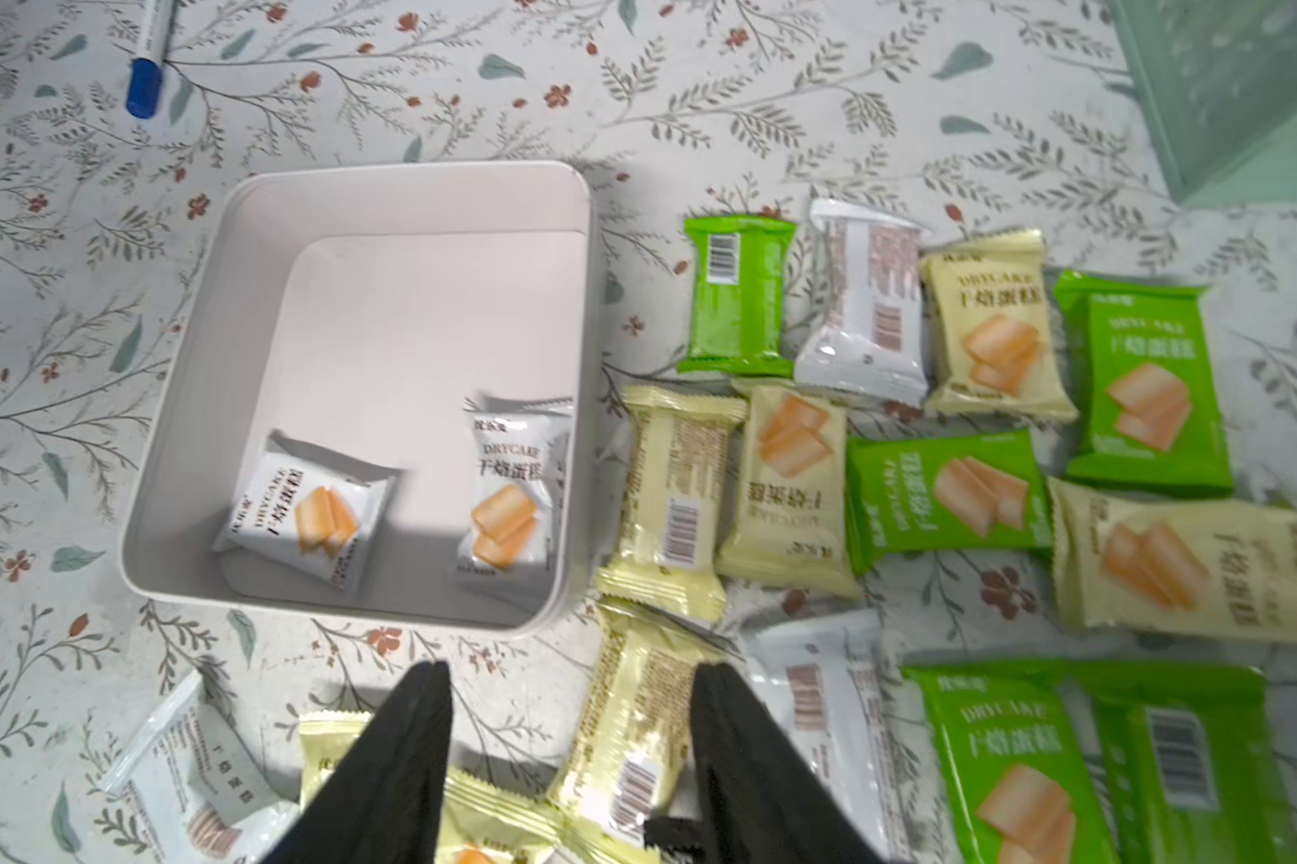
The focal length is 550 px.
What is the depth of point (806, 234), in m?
0.282
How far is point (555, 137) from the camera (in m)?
0.328
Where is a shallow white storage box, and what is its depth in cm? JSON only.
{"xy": [211, 371], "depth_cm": 26.8}
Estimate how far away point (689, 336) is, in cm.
26.6
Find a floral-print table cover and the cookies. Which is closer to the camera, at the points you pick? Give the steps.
Floral-print table cover: at (409, 63), depth ~ 36.6 cm
Cookies: at (1147, 384), depth ~ 22.4 cm
Compare the depths: 22.4 < 36.6
Closer: cookies
